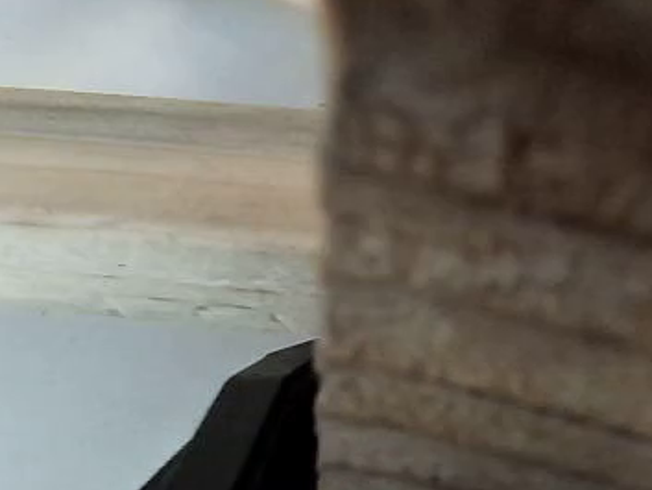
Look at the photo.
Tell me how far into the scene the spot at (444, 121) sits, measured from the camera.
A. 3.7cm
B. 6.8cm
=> A
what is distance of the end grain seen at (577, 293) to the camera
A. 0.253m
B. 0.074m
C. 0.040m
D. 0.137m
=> C
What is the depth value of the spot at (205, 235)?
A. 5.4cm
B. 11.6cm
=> B
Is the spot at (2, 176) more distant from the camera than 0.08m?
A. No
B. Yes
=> B
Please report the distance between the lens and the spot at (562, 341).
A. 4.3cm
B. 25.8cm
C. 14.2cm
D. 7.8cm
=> A
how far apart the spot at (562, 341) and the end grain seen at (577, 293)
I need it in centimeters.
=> 0.5cm
